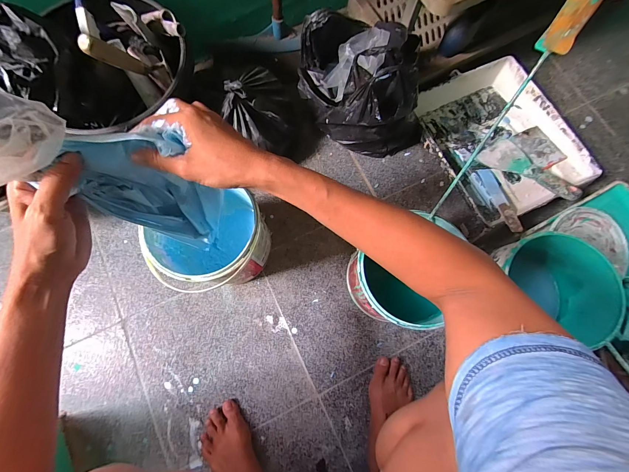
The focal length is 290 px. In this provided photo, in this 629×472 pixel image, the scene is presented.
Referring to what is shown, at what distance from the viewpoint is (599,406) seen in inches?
5.95

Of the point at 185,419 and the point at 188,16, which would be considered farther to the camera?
the point at 188,16

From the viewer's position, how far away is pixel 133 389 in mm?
566

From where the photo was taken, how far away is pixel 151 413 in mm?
552

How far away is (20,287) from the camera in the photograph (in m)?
0.245

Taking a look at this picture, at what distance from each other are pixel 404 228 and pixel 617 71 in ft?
3.213

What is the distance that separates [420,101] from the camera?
2.182 ft

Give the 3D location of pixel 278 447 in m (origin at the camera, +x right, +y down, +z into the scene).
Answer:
(-0.069, 0.400, 0.541)

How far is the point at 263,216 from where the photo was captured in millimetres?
643

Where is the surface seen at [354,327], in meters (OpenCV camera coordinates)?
(0.084, 0.189, 0.591)

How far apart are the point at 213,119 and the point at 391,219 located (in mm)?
185

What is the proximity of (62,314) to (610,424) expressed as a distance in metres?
0.417

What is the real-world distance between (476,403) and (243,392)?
49.8 cm

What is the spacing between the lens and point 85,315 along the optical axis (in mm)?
593

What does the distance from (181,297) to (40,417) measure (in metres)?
0.364

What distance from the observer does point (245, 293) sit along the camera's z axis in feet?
1.993

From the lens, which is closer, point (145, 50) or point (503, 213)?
point (145, 50)

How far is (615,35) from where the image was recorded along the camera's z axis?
31.12 inches

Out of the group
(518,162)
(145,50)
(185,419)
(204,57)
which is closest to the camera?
(145,50)

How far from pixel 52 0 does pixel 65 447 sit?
31.79 inches

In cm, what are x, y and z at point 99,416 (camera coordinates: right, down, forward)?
(-41.5, 34.9, 55.2)

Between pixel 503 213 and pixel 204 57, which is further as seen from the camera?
pixel 204 57

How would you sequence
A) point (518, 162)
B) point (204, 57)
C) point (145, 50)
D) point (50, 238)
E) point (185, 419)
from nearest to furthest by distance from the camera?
point (50, 238), point (145, 50), point (185, 419), point (518, 162), point (204, 57)
